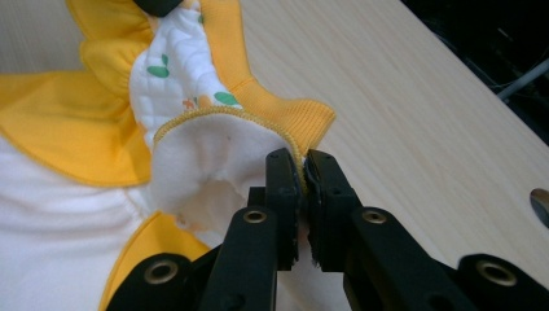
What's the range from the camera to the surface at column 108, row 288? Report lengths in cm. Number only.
15.3
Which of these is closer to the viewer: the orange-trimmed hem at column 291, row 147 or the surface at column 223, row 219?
orange-trimmed hem at column 291, row 147
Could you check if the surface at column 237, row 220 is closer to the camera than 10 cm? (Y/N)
Y
